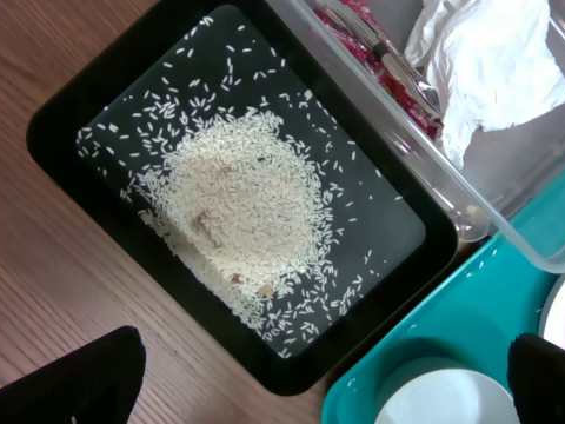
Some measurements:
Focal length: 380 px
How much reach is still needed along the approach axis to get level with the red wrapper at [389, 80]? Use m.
0.217 m

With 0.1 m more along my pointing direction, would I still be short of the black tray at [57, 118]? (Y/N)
Y

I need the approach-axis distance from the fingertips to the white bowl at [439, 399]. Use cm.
16.0 cm

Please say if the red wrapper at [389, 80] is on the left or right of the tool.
right

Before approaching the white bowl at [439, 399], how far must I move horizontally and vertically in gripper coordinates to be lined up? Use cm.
9.9 cm right, 22.6 cm down

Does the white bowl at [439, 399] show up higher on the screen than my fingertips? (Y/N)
N

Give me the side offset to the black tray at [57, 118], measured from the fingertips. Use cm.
19.4 cm left

